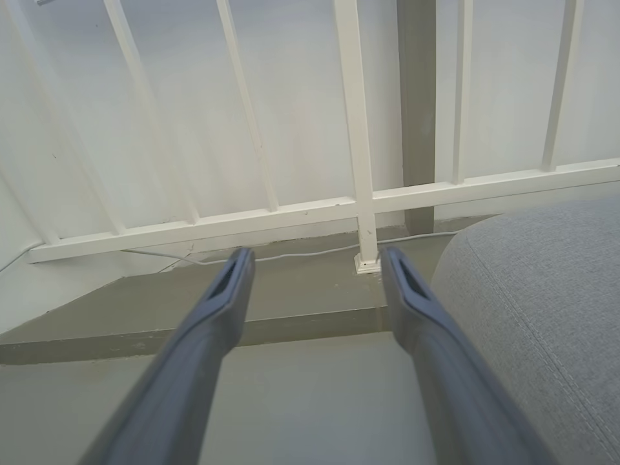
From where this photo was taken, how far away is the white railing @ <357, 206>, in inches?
27.7 inches
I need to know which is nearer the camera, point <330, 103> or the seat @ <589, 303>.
The seat @ <589, 303>
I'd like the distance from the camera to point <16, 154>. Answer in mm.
707 millimetres
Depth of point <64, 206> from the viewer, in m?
0.810 metres
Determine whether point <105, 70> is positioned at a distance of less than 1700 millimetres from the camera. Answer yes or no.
Yes
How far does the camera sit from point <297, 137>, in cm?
88.2 centimetres
